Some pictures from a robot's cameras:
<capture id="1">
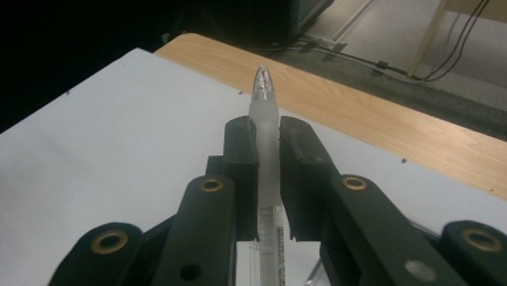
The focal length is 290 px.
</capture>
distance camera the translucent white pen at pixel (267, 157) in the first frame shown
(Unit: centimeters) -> 9.7 centimeters.
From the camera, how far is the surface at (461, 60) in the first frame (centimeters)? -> 153.7 centimeters.
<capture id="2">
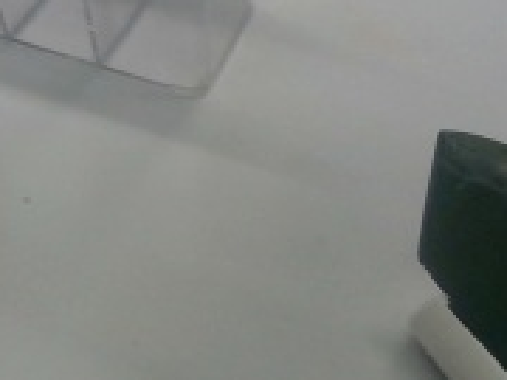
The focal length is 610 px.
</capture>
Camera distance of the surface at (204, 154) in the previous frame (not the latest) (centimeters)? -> 30.2 centimeters.
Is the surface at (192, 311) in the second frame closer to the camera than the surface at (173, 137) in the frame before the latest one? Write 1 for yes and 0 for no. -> 1
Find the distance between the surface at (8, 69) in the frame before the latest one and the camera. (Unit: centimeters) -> 82.2 centimeters.
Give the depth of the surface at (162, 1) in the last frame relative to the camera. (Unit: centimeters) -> 19.0 centimeters.
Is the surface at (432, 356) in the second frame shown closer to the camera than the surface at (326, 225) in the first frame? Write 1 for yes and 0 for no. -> 0
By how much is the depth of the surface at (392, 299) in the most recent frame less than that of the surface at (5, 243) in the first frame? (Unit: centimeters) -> 6.0 centimeters.
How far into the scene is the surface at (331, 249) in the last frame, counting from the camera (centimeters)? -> 19.3 centimeters.
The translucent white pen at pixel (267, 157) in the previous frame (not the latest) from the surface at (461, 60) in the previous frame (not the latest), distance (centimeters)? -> 186.2 centimeters.
